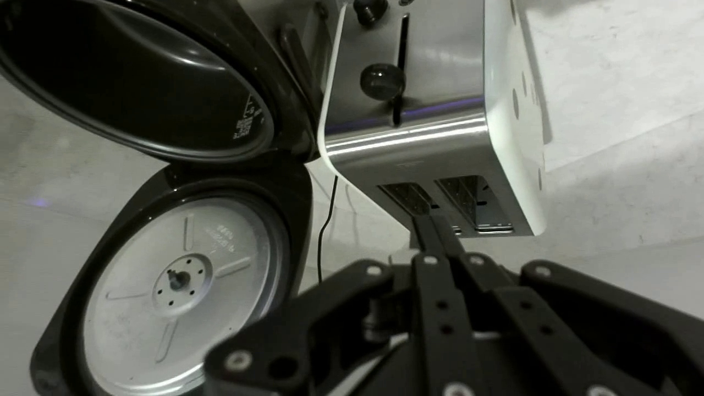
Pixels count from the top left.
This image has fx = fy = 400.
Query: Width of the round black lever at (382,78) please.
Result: Roughly 1.2 inches
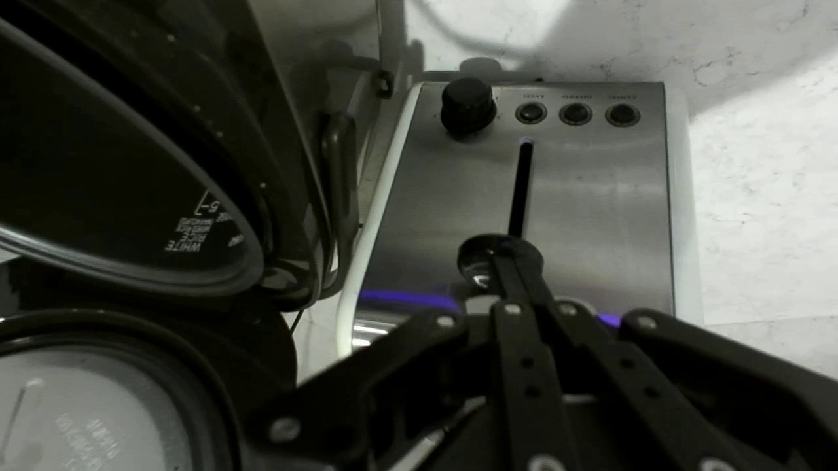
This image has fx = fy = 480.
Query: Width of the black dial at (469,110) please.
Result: Roughly 1.1 inches
